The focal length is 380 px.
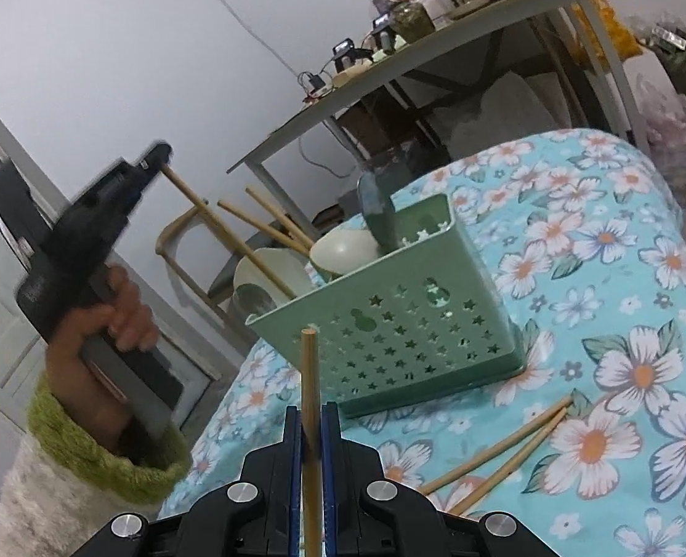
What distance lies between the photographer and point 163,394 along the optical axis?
0.729 ft

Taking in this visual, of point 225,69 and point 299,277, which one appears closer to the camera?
point 299,277

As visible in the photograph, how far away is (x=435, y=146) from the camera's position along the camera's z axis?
4.512 ft

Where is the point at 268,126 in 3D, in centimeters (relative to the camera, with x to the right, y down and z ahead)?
(-40.8, -88.1, 202.4)

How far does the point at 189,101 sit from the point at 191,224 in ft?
2.31

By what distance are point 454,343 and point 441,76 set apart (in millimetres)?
1727

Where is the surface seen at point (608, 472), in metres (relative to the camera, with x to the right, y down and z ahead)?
(0.163, 0.108, 0.163)

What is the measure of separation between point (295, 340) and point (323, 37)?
89.12 inches

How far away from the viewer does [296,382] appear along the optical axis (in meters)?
0.44

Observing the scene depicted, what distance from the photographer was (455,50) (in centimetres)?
147.1

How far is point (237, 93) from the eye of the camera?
1.92m

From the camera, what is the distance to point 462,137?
3.876 feet

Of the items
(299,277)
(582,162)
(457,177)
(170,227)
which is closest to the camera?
(299,277)

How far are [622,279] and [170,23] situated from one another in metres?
2.40

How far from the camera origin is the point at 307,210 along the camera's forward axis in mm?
2120

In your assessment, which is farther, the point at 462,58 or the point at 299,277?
the point at 462,58

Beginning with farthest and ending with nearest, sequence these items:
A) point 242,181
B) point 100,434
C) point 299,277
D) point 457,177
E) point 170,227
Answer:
point 242,181 → point 170,227 → point 457,177 → point 299,277 → point 100,434

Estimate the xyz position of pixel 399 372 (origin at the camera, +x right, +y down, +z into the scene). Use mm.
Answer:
(47, 76, 300)

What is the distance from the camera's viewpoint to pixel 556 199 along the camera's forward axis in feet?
1.25

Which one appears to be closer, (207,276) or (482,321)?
(482,321)

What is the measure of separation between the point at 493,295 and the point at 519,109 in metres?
1.23

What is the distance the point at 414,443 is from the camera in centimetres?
27.3

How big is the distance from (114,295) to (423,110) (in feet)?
6.30
